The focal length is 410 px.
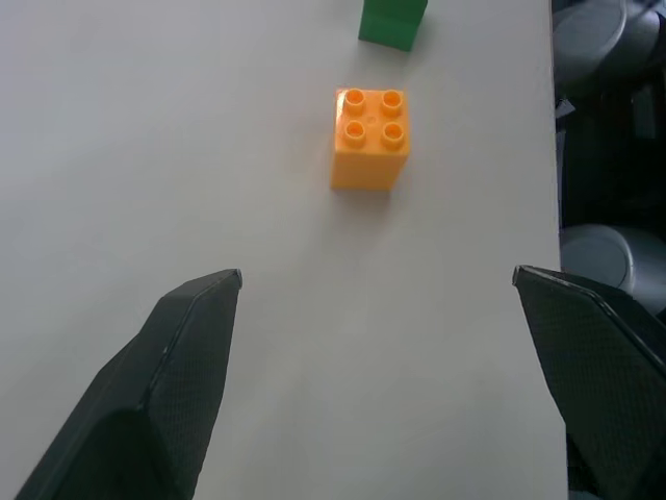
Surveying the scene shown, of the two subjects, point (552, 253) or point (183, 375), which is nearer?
point (183, 375)

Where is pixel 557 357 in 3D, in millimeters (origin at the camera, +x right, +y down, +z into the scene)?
(46, 22, 83)

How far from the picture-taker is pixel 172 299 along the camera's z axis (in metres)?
0.075

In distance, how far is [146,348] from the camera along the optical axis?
0.063m

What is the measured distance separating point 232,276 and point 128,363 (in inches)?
1.48

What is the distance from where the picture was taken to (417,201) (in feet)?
0.629

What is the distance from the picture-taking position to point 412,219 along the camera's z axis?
189mm

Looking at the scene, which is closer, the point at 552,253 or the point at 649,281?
the point at 552,253

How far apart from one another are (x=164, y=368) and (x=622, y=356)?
0.071m

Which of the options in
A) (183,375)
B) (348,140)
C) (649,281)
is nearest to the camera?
(183,375)

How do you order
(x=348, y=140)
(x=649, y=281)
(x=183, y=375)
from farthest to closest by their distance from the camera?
(x=649, y=281) > (x=348, y=140) > (x=183, y=375)

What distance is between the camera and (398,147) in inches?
6.43

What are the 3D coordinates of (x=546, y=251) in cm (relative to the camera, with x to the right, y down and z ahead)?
(9.7, 0.0, 18.6)

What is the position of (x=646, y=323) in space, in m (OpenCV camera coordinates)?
(0.051, 0.012, 0.066)

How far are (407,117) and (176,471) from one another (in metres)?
0.151

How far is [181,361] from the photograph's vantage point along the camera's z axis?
6.4cm

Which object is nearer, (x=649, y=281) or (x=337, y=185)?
(x=337, y=185)

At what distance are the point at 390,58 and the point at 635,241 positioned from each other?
252 millimetres

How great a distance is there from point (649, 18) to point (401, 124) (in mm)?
359

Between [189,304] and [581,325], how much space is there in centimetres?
7.1

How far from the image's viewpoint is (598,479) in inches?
2.70

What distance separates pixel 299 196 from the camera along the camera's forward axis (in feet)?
0.634

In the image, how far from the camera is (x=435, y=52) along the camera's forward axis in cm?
21.5
